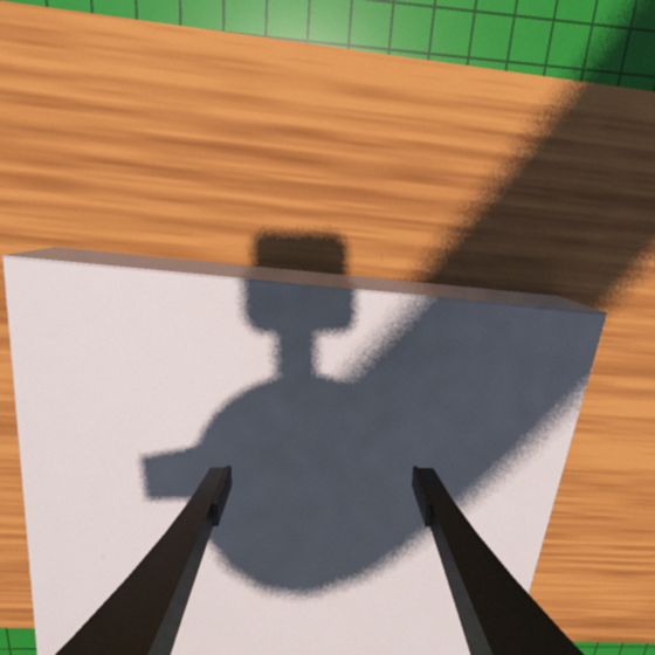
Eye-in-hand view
nearer of the spot at pixel (71, 255) and the spot at pixel (338, 567) = spot at pixel (71, 255)
the spot at pixel (226, 367) z distance from camera (millimetres) = 151
camera depth of the box seen at (292, 436) (millimetres) = 159
3D distance between the box seen at (292, 436) and the spot at pixel (565, 261) (millimetres) = 133
